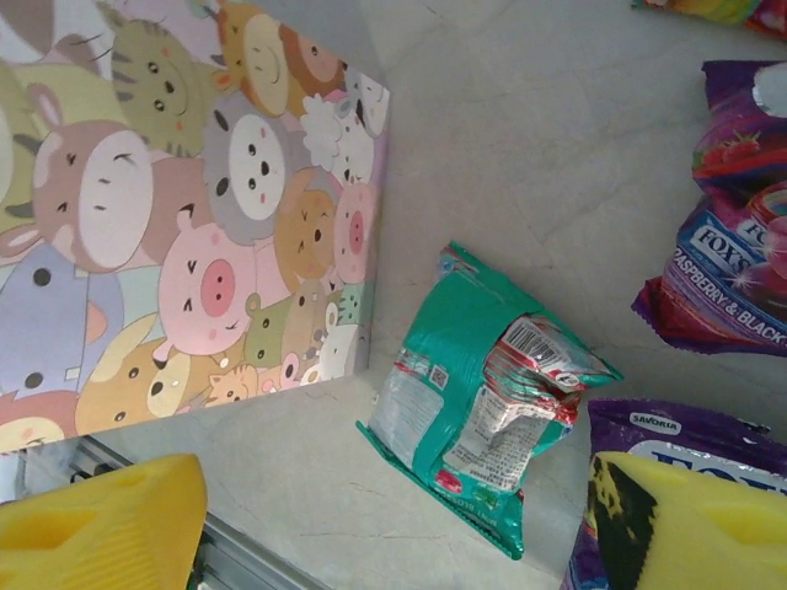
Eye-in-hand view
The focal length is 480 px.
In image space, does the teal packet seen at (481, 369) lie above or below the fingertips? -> Above.
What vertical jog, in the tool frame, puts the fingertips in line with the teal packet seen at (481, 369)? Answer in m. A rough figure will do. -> Down: 0.08m.
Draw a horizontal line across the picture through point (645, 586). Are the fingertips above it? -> Yes.
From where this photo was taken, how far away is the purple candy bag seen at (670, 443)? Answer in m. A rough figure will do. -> Roughly 0.24m.
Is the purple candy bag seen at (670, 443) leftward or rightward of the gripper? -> Right.
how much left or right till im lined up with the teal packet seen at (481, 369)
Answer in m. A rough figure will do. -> Right: 0.05m.
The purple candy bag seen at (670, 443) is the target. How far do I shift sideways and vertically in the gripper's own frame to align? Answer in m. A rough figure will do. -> Right: 0.14m / down: 0.10m.
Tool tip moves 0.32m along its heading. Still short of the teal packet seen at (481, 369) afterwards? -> No.
